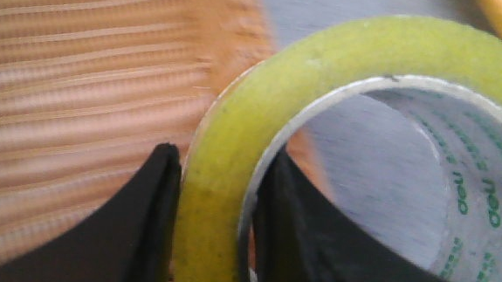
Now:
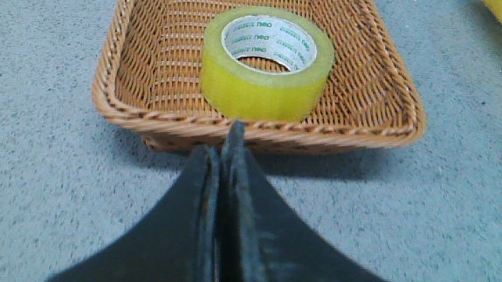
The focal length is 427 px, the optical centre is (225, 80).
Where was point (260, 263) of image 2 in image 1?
on the gripper
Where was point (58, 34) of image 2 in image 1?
out of view
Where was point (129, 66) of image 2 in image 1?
out of view
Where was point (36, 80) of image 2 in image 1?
out of view
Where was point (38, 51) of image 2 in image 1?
out of view
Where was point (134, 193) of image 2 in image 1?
out of view
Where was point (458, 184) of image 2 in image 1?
hidden
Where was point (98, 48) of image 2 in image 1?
out of view
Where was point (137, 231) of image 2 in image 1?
on the gripper
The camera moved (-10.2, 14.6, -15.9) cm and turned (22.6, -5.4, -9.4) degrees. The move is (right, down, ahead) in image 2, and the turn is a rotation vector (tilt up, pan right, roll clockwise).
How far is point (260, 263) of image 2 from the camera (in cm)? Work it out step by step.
Match in image 1: it moves with the camera, so can't triangulate
Depth: about 6.5 cm
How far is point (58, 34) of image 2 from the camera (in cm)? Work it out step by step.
Match in image 1: out of view, so can't triangulate
Depth: about 43.5 cm
